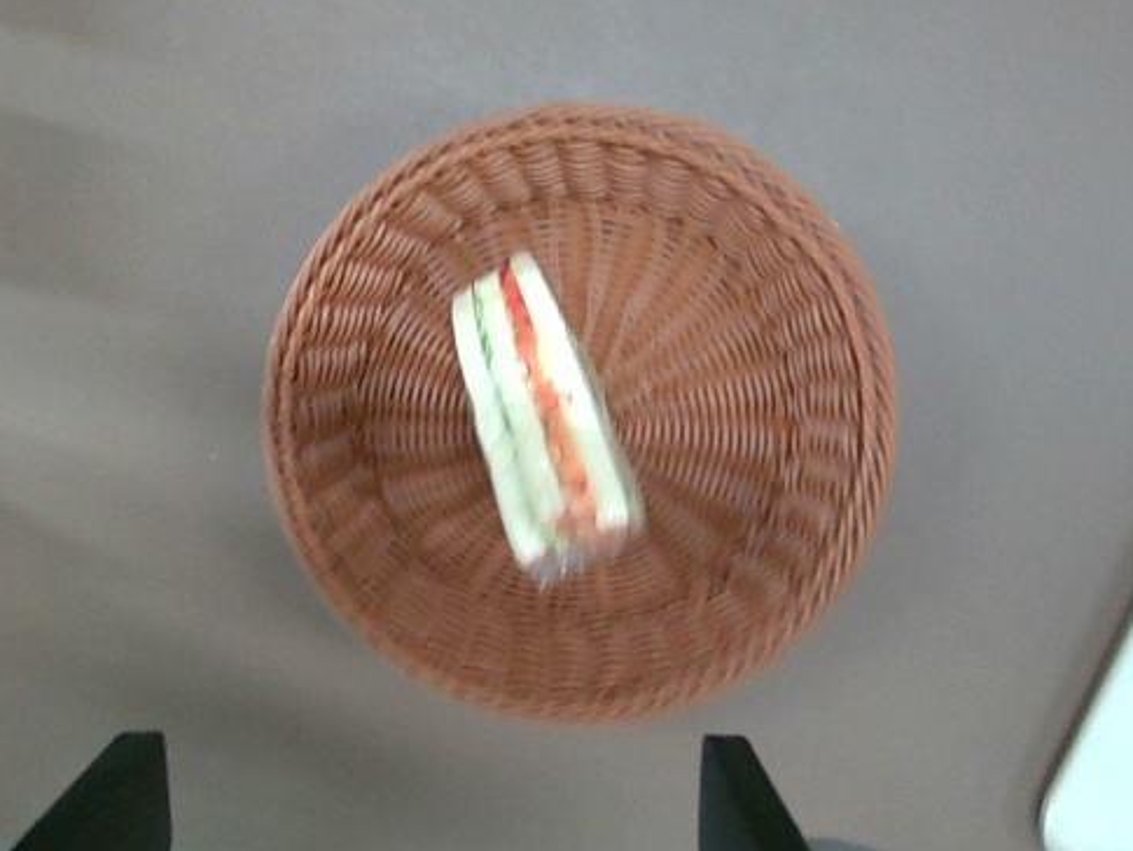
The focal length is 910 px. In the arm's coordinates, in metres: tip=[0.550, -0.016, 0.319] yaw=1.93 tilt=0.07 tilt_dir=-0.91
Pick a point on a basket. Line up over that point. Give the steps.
Basket: pixel (762, 302)
Where the gripper would land: (509, 488)
Offset right in the image ≈ 0.119 m
Offset up in the image ≈ 0.072 m
Image right, in the arm's axes = (cos(yaw), sin(yaw)) = (cos(1.93), sin(1.93)) = (-0.352, 0.936)
Image up, in the arm's axes = (-sin(yaw), cos(yaw)) = (-0.936, -0.352)
Move = offset right · image right + offset up · image up = 0.119 · (-0.352, 0.936) + 0.072 · (-0.936, -0.352) = (-0.109, 0.086) m
Goal = tip + move = (0.550, -0.016) + (-0.109, 0.086) = (0.441, 0.070) m
Length of the move = √((-0.109)² + 0.086²) = 0.139 m
Lined up before moving (within 0.02 m)? 0.139 ≥ 0.02, so no
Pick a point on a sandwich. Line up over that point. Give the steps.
Sandwich: pixel (543, 419)
Where the gripper would land: (509, 488)
Offset right in the image ≈ 0.013 m
Offset up in the image ≈ 0.026 m
Image right, in the arm's axes = (cos(yaw), sin(yaw)) = (cos(1.93), sin(1.93)) = (-0.352, 0.936)
Image up, in the arm's axes = (-sin(yaw), cos(yaw)) = (-0.936, -0.352)
Move = offset right · image right + offset up · image up = 0.013 · (-0.352, 0.936) + 0.026 · (-0.936, -0.352) = (-0.029, 0.003) m
Goal = tip + move = (0.550, -0.016) + (-0.029, 0.003) = (0.521, -0.013) m
Length of the move = √((-0.029)² + 0.003²) = 0.029 m
Lined up before moving (within 0.02 m)? 0.029 ≥ 0.02, so no
